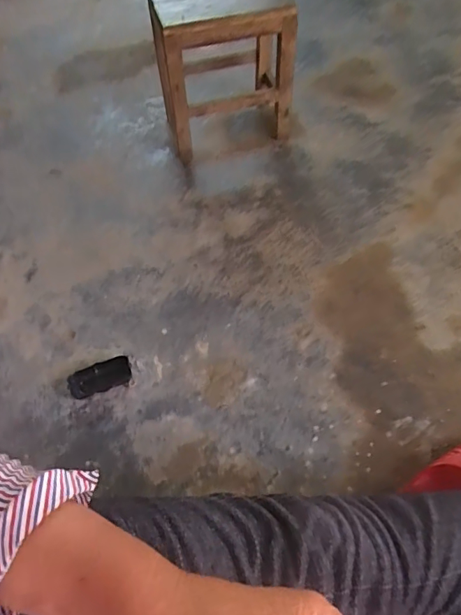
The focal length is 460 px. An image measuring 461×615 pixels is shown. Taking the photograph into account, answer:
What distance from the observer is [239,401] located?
0.777 meters

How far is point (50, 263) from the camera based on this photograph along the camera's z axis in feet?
3.185

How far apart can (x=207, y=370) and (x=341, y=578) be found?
1.634ft

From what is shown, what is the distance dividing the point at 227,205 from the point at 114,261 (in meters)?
0.276

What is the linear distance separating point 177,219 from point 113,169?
0.278 meters

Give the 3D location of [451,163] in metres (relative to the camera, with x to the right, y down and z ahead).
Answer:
(0.512, -0.331, 1.103)

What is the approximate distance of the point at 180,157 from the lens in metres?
1.114

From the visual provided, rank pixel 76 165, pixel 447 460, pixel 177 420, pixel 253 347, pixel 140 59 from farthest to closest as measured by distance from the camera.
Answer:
pixel 140 59 > pixel 76 165 > pixel 253 347 > pixel 177 420 > pixel 447 460

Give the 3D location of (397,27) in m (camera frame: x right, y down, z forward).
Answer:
(0.486, -0.811, 1.420)

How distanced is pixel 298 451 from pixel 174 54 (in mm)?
781

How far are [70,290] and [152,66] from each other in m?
0.723

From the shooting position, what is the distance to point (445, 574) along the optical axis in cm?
38.2

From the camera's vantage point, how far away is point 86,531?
240 millimetres

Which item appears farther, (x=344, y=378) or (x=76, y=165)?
(x=76, y=165)

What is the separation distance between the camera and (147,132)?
1.221m

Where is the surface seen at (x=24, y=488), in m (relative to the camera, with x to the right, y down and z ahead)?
(-0.118, 0.104, 0.257)

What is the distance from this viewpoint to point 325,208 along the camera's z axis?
3.381ft

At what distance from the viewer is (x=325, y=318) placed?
86.2 centimetres

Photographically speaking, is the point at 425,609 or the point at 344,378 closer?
the point at 425,609

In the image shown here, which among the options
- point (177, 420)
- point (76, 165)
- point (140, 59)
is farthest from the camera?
point (140, 59)

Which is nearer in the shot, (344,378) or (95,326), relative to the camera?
(344,378)

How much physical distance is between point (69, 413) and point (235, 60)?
0.886 m

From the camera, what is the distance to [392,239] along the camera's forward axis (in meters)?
0.972
